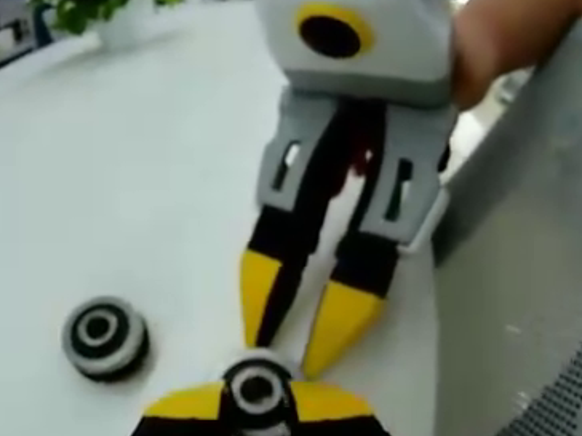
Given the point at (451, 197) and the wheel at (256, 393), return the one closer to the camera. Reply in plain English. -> The point at (451, 197) and the wheel at (256, 393) differ in depth, and the closer of them is the wheel at (256, 393).
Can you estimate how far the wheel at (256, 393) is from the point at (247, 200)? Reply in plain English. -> The 3D distance between the point at (247, 200) and the wheel at (256, 393) comes to 14.3 centimeters.
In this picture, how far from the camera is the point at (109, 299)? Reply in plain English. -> By my estimate, the point at (109, 299) is 14.7 centimeters from the camera.
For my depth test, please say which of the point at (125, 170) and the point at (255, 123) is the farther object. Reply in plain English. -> Of the point at (125, 170) and the point at (255, 123), the more distant from the viewpoint is the point at (255, 123).
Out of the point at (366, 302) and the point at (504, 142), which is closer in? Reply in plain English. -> Of the point at (366, 302) and the point at (504, 142), the camera is closer to the point at (366, 302).
